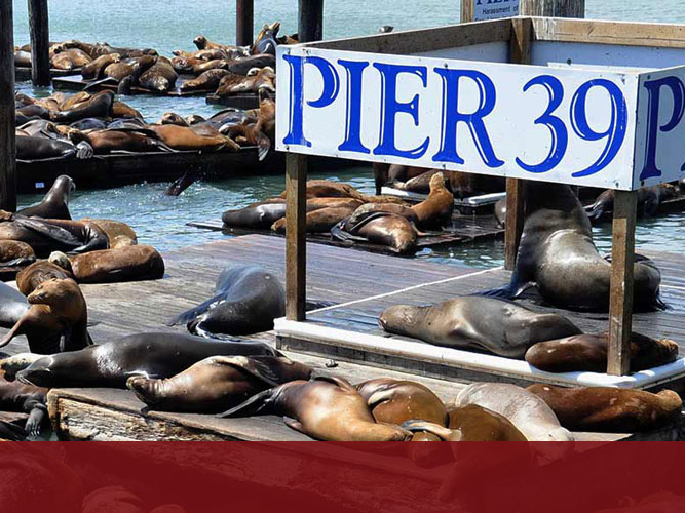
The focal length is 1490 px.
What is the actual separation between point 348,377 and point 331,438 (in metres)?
0.88

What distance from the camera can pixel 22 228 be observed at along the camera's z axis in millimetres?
9287

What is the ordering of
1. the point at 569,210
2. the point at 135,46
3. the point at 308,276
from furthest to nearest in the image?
1. the point at 135,46
2. the point at 308,276
3. the point at 569,210

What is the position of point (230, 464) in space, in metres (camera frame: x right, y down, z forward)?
(-0.37, 0.69, 4.96)

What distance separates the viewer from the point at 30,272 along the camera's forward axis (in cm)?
726

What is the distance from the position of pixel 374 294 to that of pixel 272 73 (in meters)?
12.2

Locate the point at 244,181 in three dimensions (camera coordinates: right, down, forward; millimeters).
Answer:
(-887, -687, 13569)

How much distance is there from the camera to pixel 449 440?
15.0 feet

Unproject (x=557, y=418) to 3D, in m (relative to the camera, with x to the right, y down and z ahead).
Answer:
(0.72, 0.54, 4.98)

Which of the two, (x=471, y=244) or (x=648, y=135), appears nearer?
(x=648, y=135)

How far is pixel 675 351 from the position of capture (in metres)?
5.47

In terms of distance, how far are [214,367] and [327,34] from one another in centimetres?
3360

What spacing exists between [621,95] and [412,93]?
87 cm

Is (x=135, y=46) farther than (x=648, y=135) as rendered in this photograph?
Yes

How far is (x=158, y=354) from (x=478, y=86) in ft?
5.10

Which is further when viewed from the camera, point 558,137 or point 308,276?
point 308,276

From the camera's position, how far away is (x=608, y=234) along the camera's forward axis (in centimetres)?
1043

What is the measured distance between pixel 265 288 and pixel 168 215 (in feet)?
16.9

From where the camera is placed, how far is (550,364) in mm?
5390

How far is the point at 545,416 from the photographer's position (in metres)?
4.89

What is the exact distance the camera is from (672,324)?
6.15 m

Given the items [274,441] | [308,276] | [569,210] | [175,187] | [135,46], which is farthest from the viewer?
[135,46]

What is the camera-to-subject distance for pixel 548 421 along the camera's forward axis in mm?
4867
